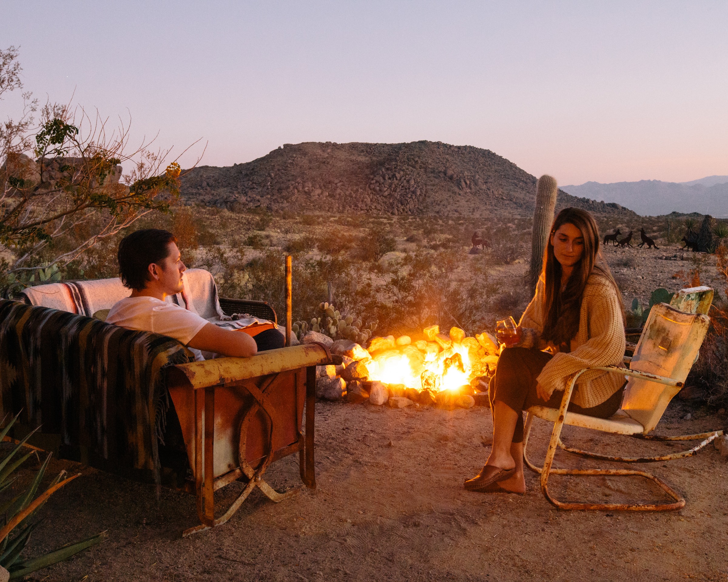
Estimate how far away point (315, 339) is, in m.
5.49
